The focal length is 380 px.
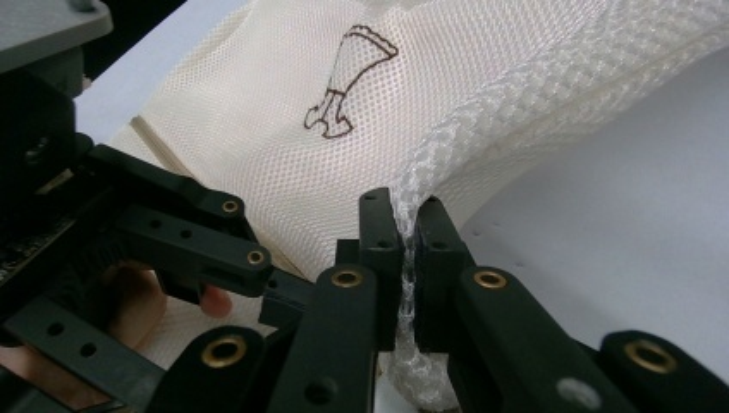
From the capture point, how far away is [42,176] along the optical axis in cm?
11.2

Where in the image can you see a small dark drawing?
(348,81)

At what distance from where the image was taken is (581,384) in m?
0.05

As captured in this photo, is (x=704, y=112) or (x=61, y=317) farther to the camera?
(x=704, y=112)

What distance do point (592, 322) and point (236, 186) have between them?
20.3cm

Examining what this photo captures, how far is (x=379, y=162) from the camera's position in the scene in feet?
0.70

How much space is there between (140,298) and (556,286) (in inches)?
7.02

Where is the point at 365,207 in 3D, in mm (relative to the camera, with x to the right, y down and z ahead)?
(0, 0, 107)

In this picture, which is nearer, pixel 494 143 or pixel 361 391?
pixel 361 391

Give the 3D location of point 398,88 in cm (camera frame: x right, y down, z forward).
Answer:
(2.0, -7.0, 22.4)

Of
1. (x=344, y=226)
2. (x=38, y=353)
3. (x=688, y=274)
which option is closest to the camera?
(x=38, y=353)

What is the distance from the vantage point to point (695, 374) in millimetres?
51

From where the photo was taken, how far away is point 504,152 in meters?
0.12

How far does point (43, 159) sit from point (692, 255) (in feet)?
0.73

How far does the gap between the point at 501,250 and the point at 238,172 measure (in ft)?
0.56

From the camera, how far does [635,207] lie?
15.6 cm

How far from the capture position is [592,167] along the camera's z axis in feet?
0.57

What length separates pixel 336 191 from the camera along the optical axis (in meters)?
0.21
